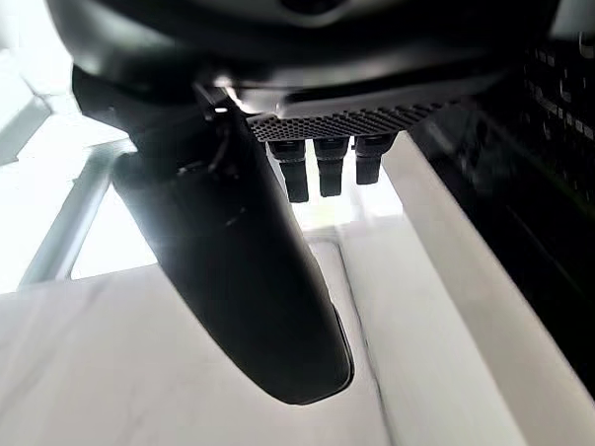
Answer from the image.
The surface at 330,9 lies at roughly 4.4 cm from the camera.
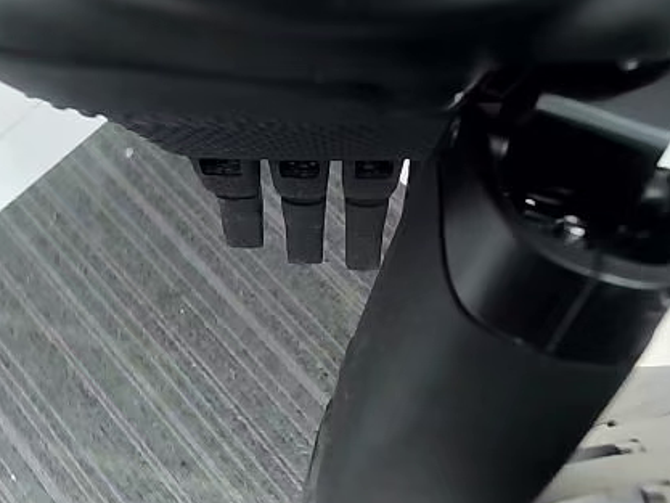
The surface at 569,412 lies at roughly 6.7 cm from the camera.
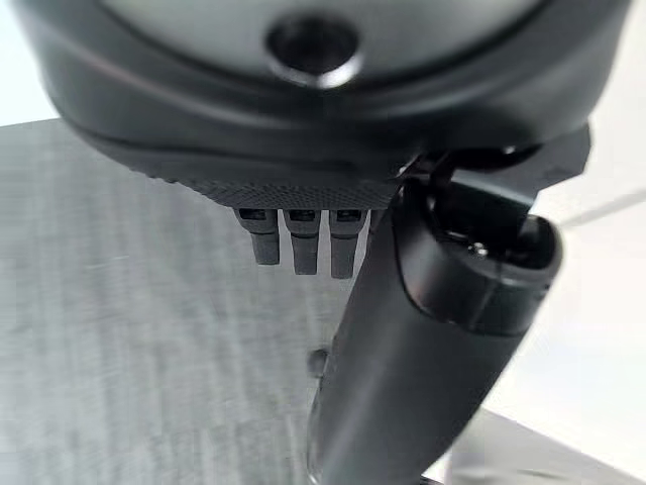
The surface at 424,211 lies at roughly 6.1 cm from the camera.
